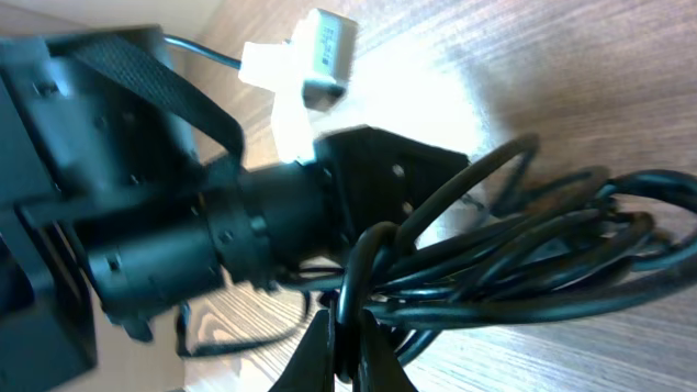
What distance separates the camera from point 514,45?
22.9cm

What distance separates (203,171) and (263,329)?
0.391 m

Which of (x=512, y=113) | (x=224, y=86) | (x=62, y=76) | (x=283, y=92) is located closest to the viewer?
(x=62, y=76)

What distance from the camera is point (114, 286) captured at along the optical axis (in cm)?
14.3

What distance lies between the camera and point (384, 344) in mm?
72

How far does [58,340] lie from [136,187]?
0.062 metres

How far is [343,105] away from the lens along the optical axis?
0.364m

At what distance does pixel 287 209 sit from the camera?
0.165 metres

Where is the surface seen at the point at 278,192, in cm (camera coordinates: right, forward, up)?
(-3.3, 16.6, 0.2)

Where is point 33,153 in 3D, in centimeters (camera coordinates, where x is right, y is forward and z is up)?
(-11.0, 12.2, 1.5)

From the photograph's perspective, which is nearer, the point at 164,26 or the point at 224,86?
the point at 224,86

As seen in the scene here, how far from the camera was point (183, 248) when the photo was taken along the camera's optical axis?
15.1cm

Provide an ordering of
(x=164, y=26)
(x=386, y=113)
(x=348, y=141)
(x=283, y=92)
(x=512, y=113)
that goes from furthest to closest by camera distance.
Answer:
(x=164, y=26)
(x=386, y=113)
(x=512, y=113)
(x=283, y=92)
(x=348, y=141)

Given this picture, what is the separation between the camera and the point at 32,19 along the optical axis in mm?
646

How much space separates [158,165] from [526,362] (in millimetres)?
234

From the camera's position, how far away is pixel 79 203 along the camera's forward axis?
133 millimetres

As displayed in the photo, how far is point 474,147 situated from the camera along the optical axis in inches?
9.84

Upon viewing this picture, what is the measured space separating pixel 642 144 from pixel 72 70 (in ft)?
0.812

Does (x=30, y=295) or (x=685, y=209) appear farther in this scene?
(x=685, y=209)

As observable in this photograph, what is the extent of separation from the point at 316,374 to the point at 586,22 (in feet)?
0.763

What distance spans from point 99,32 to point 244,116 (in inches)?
17.75

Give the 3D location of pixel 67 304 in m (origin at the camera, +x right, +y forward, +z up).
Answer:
(-0.108, 0.134, -0.042)

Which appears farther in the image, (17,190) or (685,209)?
(685,209)
